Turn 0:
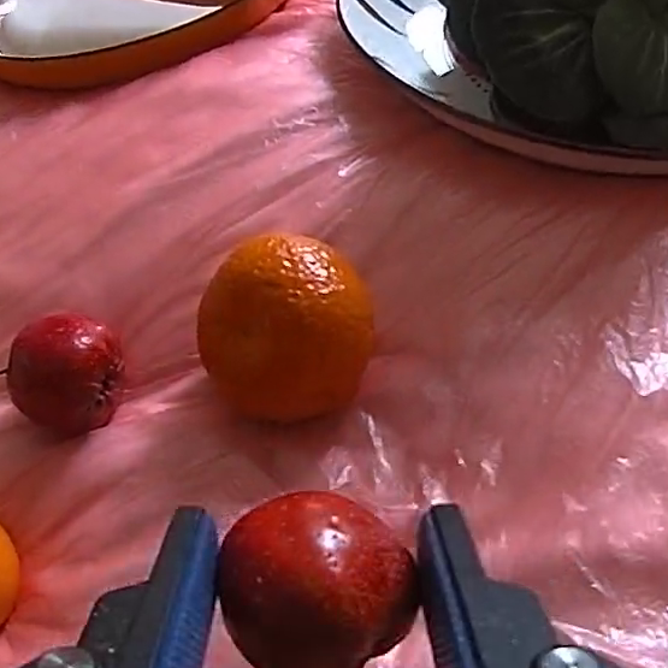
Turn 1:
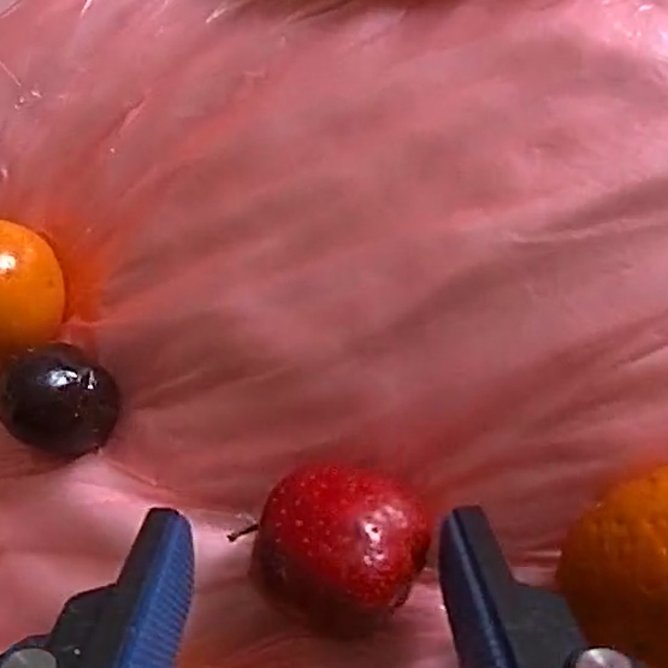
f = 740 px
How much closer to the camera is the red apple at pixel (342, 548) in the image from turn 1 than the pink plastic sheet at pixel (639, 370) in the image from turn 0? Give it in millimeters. 45 millimetres
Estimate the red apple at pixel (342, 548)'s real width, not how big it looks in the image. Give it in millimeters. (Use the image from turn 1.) approx. 29 millimetres
